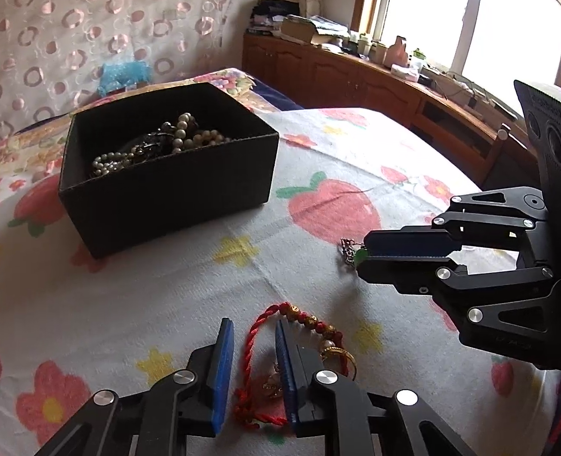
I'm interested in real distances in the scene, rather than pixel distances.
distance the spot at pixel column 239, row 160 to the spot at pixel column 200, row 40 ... 207.8cm
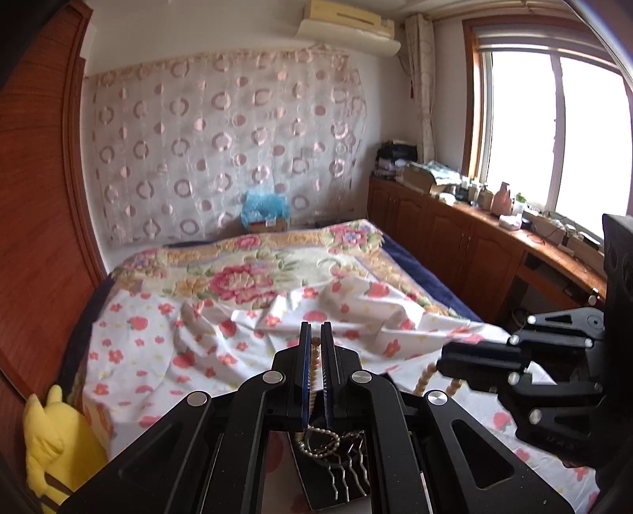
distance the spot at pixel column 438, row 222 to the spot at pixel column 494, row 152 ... 88.7cm
